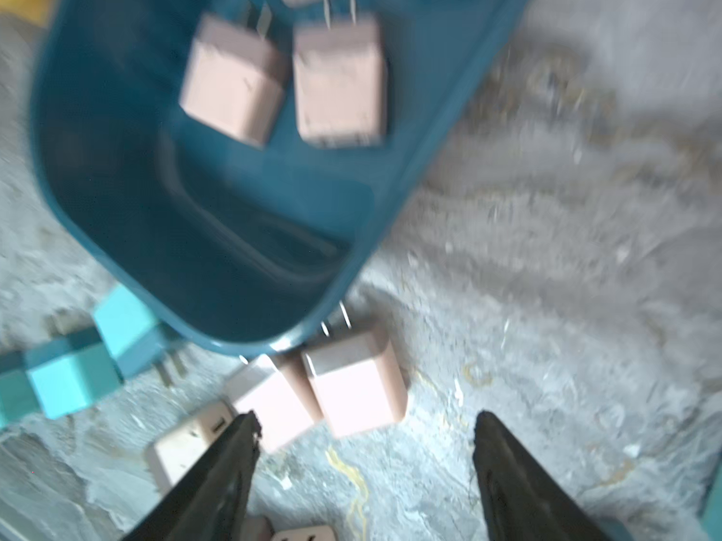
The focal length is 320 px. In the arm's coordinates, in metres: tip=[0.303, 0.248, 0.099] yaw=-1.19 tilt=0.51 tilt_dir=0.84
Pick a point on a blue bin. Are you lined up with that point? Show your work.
Blue bin: at (239, 234)
Where the gripper would land: (410, 346)
Error right in the image ≈ -0.105 m
Error up in the image ≈ 0.057 m
Image right, in the arm's axes = (cos(yaw), sin(yaw)) = (cos(-1.19), sin(-1.19)) = (0.372, -0.928)
Image up, in the arm's axes = (-sin(yaw), cos(yaw)) = (0.928, 0.372)
Move = error right × image right + error up × image up = -0.105 × (0.372, -0.928) + 0.057 × (0.928, 0.372) = (0.014, 0.119) m
New position = tip + move = (0.303, 0.248) + (0.014, 0.119) = (0.317, 0.367) m
Distance to move = √(0.014² + 0.119²) = 0.120 m
Lined up (within 0.02 m)? 0.120 ≥ 0.02, so no
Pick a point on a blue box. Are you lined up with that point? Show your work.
Blue box: at (73, 374)
Where the gripper would land: (410, 346)
Error right in the image ≈ -0.212 m
Error up in the image ≈ -0.027 m
Image right, in the arm's axes = (cos(yaw), sin(yaw)) = (cos(-1.19), sin(-1.19)) = (0.372, -0.928)
Image up, in the arm's axes = (-sin(yaw), cos(yaw)) = (0.928, 0.372)
Move = error right × image right + error up × image up = -0.212 × (0.372, -0.928) + (-0.027) × (0.928, 0.372) = (-0.104, 0.187) m
New position = tip + move = (0.303, 0.248) + (-0.104, 0.187) = (0.199, 0.435) m
Distance to move = √((-0.104)² + 0.187²) = 0.214 m
Lined up (within 0.02 m)? 0.214 ≥ 0.02, so no
